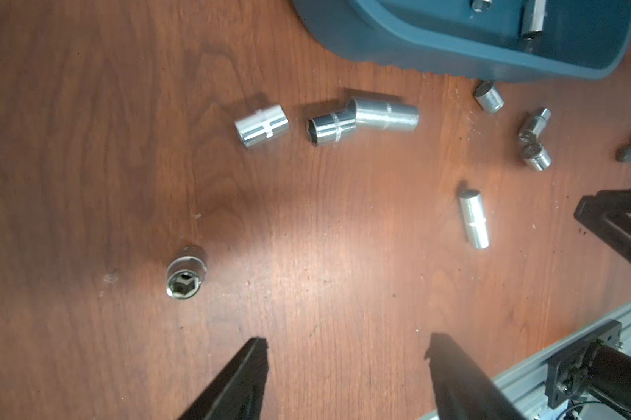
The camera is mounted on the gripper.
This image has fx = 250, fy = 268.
1. Ignoring the half of the frame that the squat chrome socket at pixel column 486, row 94 is missing from, which half remains to look at, right or left? Answer in JSON.
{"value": "right"}
2. Which side should I shove the slim chrome socket at pixel column 471, row 199 from, left or right, so it slides out of the frame across the closer side edge? Answer in JSON.
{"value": "left"}
3. Subtracting the camera distance of the squat chrome socket at pixel column 486, row 94 from that of the stubby chrome socket at pixel column 188, row 267, is the result negative or positive? Answer in JSON.
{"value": "negative"}
4. To start with the rightmost of the two items in the image, which should the arm pick up, the squat chrome socket at pixel column 486, row 94 or the stubby chrome socket at pixel column 188, row 267? Answer in JSON.
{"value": "the squat chrome socket"}
5. If the robot must leave behind whichever item appears nearer the top of the photo, which of the stubby chrome socket at pixel column 188, row 267 or the slim chrome socket at pixel column 471, row 199 does it take? Answer in JSON.
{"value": "the stubby chrome socket"}
6. Which way should a virtual pan shift the view, left or right, so that the stubby chrome socket at pixel column 188, row 267 drifts toward the edge? Answer in JSON.
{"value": "right"}
